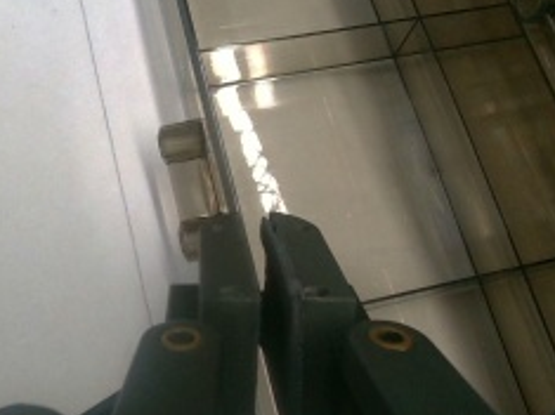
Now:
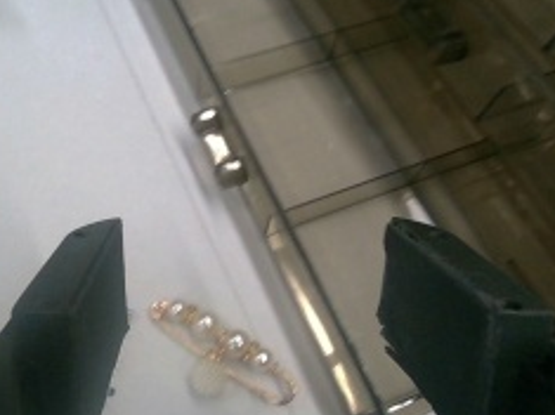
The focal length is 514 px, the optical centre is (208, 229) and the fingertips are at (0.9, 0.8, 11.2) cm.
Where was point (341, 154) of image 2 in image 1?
[379, 214]
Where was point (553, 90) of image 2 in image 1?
out of view
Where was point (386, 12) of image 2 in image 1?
[492, 1]
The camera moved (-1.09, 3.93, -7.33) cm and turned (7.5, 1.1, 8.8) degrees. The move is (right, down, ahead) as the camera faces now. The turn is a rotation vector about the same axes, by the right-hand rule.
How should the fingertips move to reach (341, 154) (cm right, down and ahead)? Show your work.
Match in image 1: (379, 214)
Lens distortion: small
Without the rotation = (379, 214) rotated by (-7.5, -1.1, -8.8) degrees = (369, 256)
Parallax in y = 256 - 154 = 102 px
Pixels from centre = 256 - 229 = 27 px
Depth = (focal length · move down - pixels from centre · move ahead) / parallax = (514 · 3.93 - 27 · (-7.33)) / 102 = (2020.02 - (-197.91)) / 102 = 2217.93 / 102 = 21.7 cm
Right of the camera = (x - centre x) · depth / focal length = (341 - 208) · 21.7 / 514 = 5.6 cm
Down from the camera = (y - centre y) · depth / focal length = (154 - 229) · 21.7 / 514 = -3.2 cm
Offset = (right, down, depth) - fingertips = (5.6, -3.2, 21.7) - (0.9, 0.8, 11.2) = (4.7, -4.0, 10.5) cm
Is that point where the fingertips would close? no
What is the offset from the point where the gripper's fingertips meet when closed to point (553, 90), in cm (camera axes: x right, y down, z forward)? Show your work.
Match in image 1: out of view, so can't triangulate
Estimated depth ≈ 15.2 cm
Right of the camera = (x - centre x) · depth / focal length = (553 - 208) · 15.2 / 514 = 10.2 cm
Down from the camera = (y - centre y) · depth / focal length = (90 - 229) · 15.2 / 514 = -4.1 cm
Offset = (right, down, depth) - fingertips = (10.2, -4.1, 15.2) - (0.9, 0.8, 11.2) = (9.3, -4.9, 4.0) cm
Is that point where the fingertips would close? no
